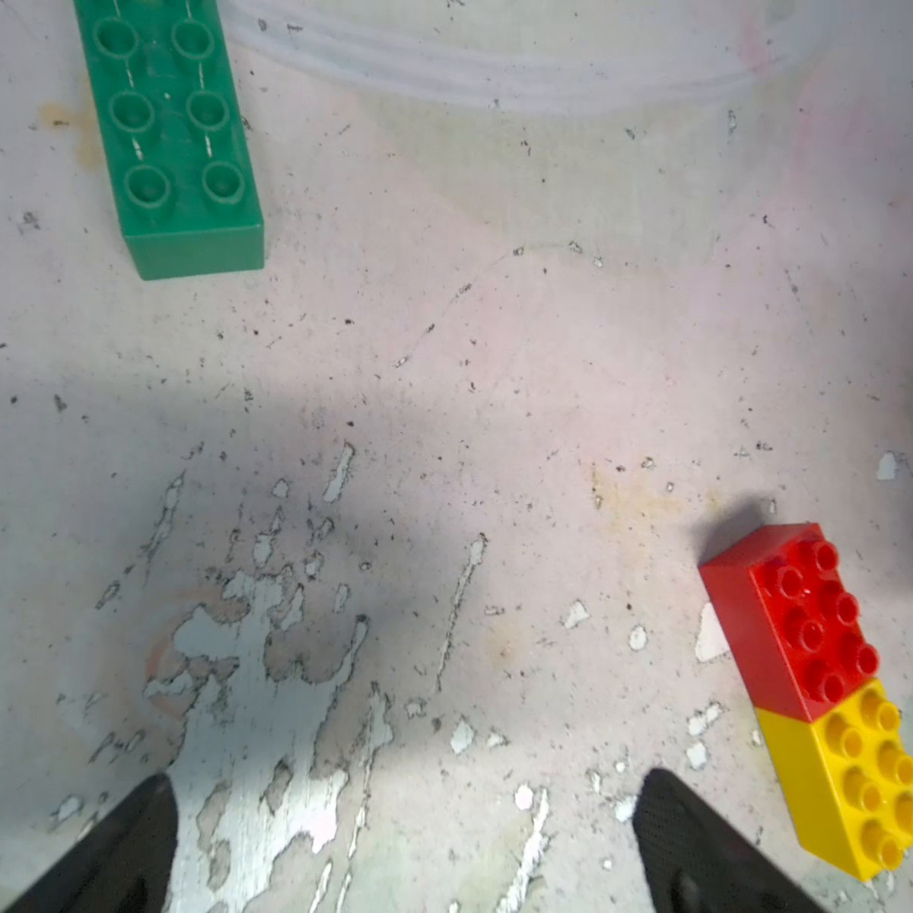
- What's the remaining forward stroke to the green brick seen at 188,204, in cm?
- 7.2 centimetres
- How far apart sideways are the gripper tips and the green brick seen at 188,204, and in what direction, in cm?
- 5.1 centimetres left
- Relative to the claw's center line in the wrist camera, how far up or down is the green brick seen at 188,204, in cm?
- 8.9 centimetres up
- In this picture, the yellow brick seen at 842,762 is left of the gripper or right?
- Right
- Approach-axis distance from fingertips to the yellow brick seen at 842,762, please. Report lengths in cm.
- 3.9 centimetres
